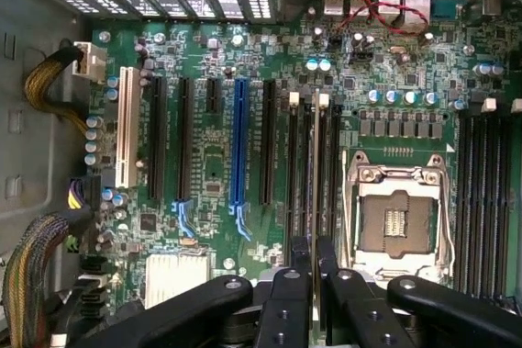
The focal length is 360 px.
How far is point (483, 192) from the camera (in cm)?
26.2
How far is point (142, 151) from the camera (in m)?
0.27
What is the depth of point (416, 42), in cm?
26.5
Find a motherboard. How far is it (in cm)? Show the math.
Pixel: (214, 121)
Edges: (85, 161), (520, 144)
Size in pixels = √((520 - 85)² + (161 - 144)²) = 435 px
Actual size ≈ 31.6 cm
Depth = focal length × actual size / size in pixels = 360 × 31.6 / 435 = 26.2 cm
